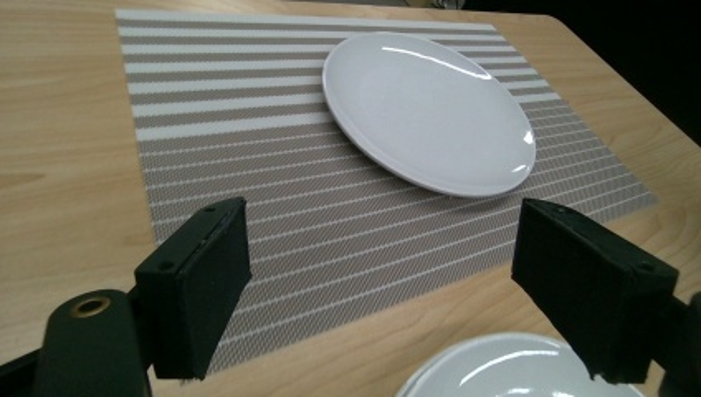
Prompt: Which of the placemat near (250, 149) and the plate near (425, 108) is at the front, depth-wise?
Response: Pretty sure it's the placemat.

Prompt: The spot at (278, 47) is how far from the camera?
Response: 32.8 cm from the camera.

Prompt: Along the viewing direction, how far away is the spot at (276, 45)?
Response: Approximately 32.9 cm.

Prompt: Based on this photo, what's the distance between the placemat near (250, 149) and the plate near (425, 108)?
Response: I'd say 17.2 cm.

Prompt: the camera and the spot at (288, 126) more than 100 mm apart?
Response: yes

